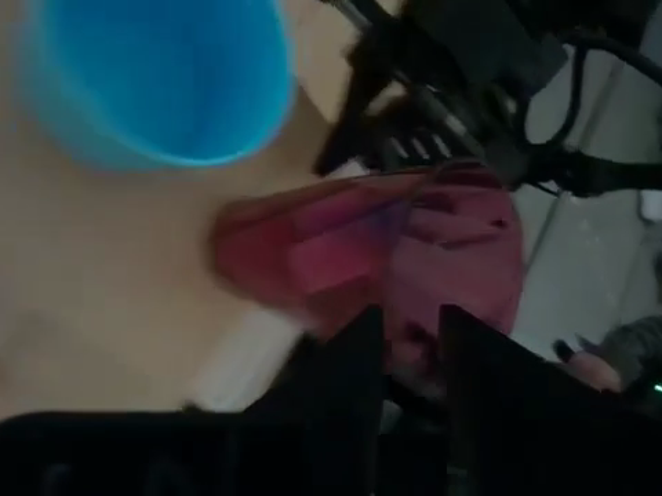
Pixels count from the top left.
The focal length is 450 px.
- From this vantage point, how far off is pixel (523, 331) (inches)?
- Maybe 101.9in.
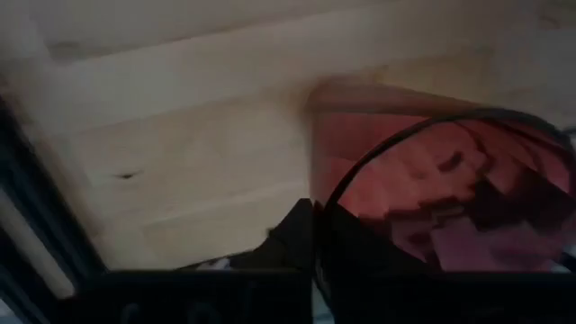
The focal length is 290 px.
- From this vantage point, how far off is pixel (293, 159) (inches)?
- Maybe 9.9in.
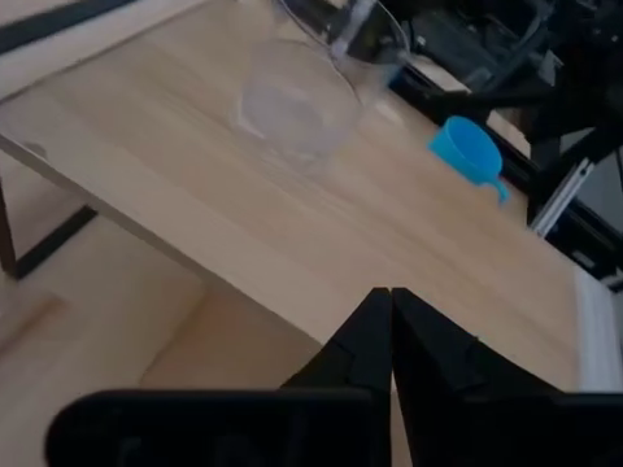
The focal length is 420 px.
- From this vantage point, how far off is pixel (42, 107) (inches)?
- Maybe 7.9in.
